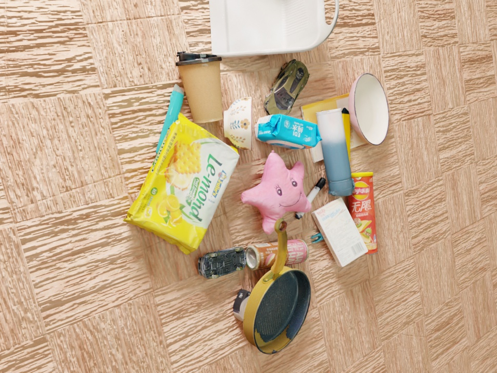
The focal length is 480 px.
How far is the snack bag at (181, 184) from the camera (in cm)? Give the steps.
Opposite edges: (209, 132), (157, 235)
True size across the line of sight ≈ 23.0 cm
Size in the image = √((209 - 157)² + (235 - 132)²) = 115 px
Depth = focal length × true size / size in the image = 480 × 23.0 / 115 = 96.0 cm
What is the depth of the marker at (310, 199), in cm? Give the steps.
Opposite edges: (324, 177), (296, 218)
True size across the line of sight ≈ 12.4 cm
Size in the image = √((324 - 296)² + (218 - 177)²) = 50 px
Depth = focal length × true size / size in the image = 480 × 12.4 / 50 = 119.0 cm
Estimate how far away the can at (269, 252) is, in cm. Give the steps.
Opposite edges: (245, 258), (308, 249)
True size across the line of sight ≈ 14.5 cm
Size in the image = √((308 - 245)² + (258 - 249)²) = 64 px
Depth = focal length × true size / size in the image = 480 × 14.5 / 64 = 108.8 cm
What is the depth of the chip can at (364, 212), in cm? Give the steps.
Opposite edges: (362, 172), (367, 253)
True size across the line of sight ≈ 21.5 cm
Size in the image = √((367 - 362)² + (253 - 172)²) = 81 px
Depth = focal length × true size / size in the image = 480 × 21.5 / 81 = 127.4 cm
